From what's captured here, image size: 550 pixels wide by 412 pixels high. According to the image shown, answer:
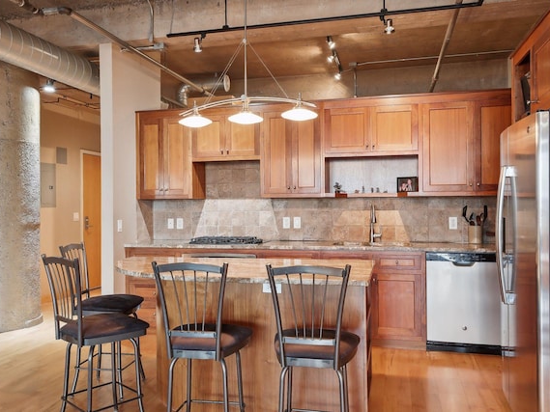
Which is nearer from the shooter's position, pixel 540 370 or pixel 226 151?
pixel 540 370

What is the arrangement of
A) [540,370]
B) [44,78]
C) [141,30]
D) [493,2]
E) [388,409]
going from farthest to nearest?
1. [44,78]
2. [141,30]
3. [493,2]
4. [388,409]
5. [540,370]

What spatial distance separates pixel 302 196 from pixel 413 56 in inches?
92.5

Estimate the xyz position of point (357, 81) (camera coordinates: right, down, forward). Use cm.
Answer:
(108, -164, 623)

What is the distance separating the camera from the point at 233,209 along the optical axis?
550cm

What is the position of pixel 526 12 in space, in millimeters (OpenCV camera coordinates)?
(2145, -1660, 4095)

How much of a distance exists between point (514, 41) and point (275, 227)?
3.34m

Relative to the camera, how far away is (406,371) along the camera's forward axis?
3.77 meters

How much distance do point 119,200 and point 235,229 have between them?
135 centimetres

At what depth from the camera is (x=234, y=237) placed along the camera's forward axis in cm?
515

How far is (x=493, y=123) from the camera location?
14.7 ft

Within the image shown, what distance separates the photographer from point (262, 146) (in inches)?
197

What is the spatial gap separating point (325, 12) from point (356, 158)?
1582 millimetres

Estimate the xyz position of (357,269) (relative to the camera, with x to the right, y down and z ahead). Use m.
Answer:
(0.50, 0.39, 2.92)

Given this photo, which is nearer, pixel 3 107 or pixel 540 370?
pixel 540 370

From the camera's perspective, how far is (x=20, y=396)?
10.8 feet

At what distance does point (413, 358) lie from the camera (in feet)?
13.4

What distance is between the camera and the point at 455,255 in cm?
416

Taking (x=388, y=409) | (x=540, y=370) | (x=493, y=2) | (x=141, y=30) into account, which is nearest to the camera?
(x=540, y=370)

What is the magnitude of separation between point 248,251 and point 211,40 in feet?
6.94

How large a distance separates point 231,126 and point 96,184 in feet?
12.2

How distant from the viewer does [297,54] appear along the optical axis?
18.4ft

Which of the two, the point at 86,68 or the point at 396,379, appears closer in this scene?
the point at 396,379
